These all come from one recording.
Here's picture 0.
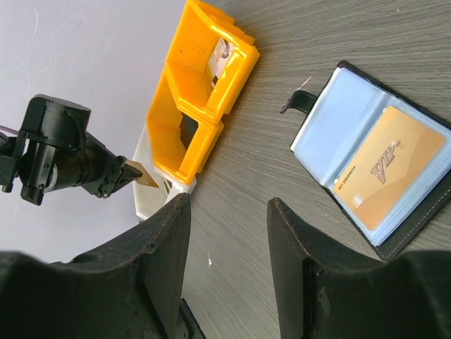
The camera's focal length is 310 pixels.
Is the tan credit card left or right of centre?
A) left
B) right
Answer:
B) right
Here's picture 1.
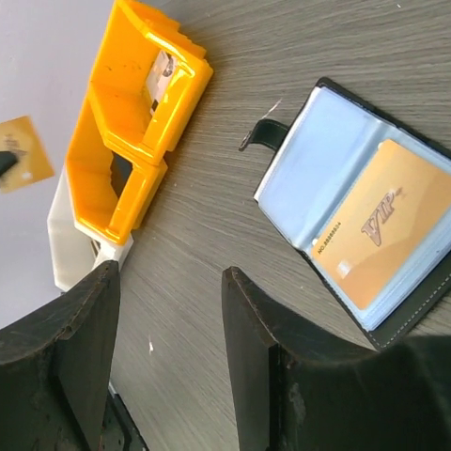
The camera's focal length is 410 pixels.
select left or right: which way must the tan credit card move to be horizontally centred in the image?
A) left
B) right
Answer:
A) left
